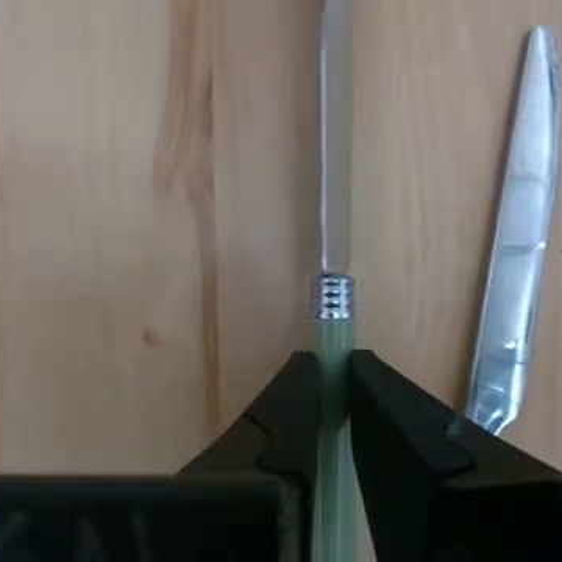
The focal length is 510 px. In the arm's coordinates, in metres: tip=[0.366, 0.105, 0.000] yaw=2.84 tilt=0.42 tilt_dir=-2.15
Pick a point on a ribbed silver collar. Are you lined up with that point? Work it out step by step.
Ribbed silver collar: pixel (334, 294)
Spot straight below the gripper: (318, 363)
Offset right in the picture ≈ 0.001 m
Offset up in the picture ≈ 0.016 m
Picture right, in the arm's axes = (cos(yaw), sin(yaw)) = (cos(2.84), sin(2.84)) = (-0.955, 0.297)
Picture up, in the arm's axes = (-sin(yaw), cos(yaw)) = (-0.297, -0.955)
Move = offset right × picture right + offset up × picture up = 0.001 × (-0.955, 0.297) + 0.016 × (-0.297, -0.955) = (-0.006, -0.015) m
Target = tip + move = (0.366, 0.105) + (-0.006, -0.015) = (0.360, 0.090) m
Length of the move = √((-0.006)² + (-0.015)²) = 0.016 m
Lined up (within 0.02 m)? 0.016 < 0.02, so yes
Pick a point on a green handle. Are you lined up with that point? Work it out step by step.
Green handle: pixel (328, 336)
Spot straight below the gripper: (318, 363)
Offset right in the picture ≈ 0.000 m
Offset up in the picture ≈ 0.007 m
Picture right, in the arm's axes = (cos(yaw), sin(yaw)) = (cos(2.84), sin(2.84)) = (-0.955, 0.297)
Picture up, in the arm's axes = (-sin(yaw), cos(yaw)) = (-0.297, -0.955)
Move = offset right × picture right + offset up × picture up = 0.000 × (-0.955, 0.297) + 0.007 × (-0.297, -0.955) = (-0.002, -0.007) m
Target = tip + move = (0.366, 0.105) + (-0.002, -0.007) = (0.364, 0.098) m
Length of the move = √((-0.002)² + (-0.007)²) = 0.007 m
Lined up (within 0.02 m)? 0.007 < 0.02, so yes
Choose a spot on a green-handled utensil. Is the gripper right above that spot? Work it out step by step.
Green-handled utensil: pixel (325, 188)
Spot straight below the gripper: (318, 363)
Offset right in the picture ≈ 0.001 m
Offset up in the picture ≈ 0.042 m
Picture right, in the arm's axes = (cos(yaw), sin(yaw)) = (cos(2.84), sin(2.84)) = (-0.955, 0.297)
Picture up, in the arm's axes = (-sin(yaw), cos(yaw)) = (-0.297, -0.955)
Move = offset right × picture right + offset up × picture up = 0.001 × (-0.955, 0.297) + 0.042 × (-0.297, -0.955) = (-0.013, -0.040) m
Target = tip + move = (0.366, 0.105) + (-0.013, -0.040) = (0.353, 0.065) m
Length of the move = √((-0.013)² + (-0.040)²) = 0.042 m
Lined up (within 0.02 m)? 0.042 ≥ 0.02, so no
